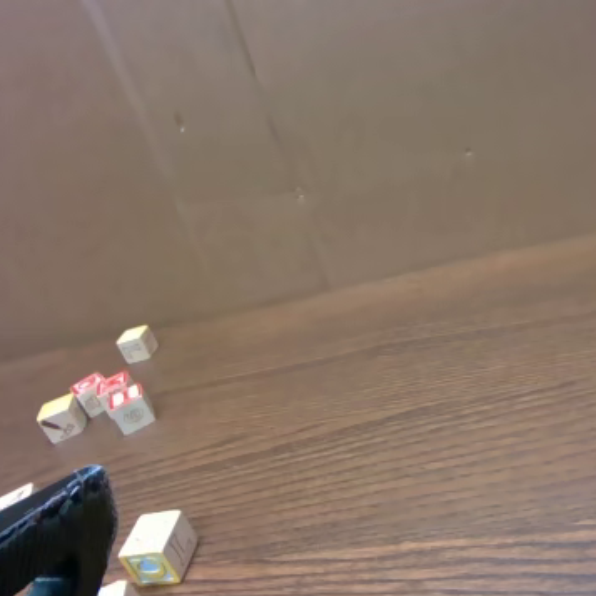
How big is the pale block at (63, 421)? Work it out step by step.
Actual span ≈ 3.8 cm
Endpoints: (50, 401), (73, 435)
Span in the image = √((73 − 50)² + (435 − 401)²) = 41 px
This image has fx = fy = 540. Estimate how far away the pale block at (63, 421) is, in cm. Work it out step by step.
Distance = focal length × actual span ÷ span in the image = 540 × 3.8 ÷ 41 = 50.0 cm
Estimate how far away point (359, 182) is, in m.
0.595
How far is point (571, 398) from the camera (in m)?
0.370
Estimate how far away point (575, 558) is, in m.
0.267
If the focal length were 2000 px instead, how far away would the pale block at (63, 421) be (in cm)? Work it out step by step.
Distance = focal length × actual span ÷ span in the image = 2000 × 3.8 ÷ 41 = 185.4 cm
